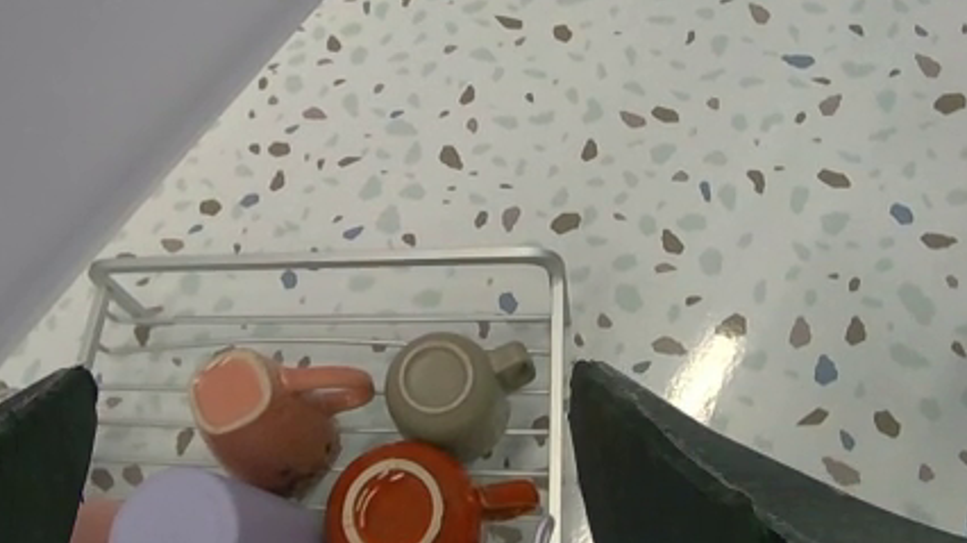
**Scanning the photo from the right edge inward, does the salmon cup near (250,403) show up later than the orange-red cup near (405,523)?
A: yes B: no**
A

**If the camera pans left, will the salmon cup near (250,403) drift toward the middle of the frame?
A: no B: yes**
B

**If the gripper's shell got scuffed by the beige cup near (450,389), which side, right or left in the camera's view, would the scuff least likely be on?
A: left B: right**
A

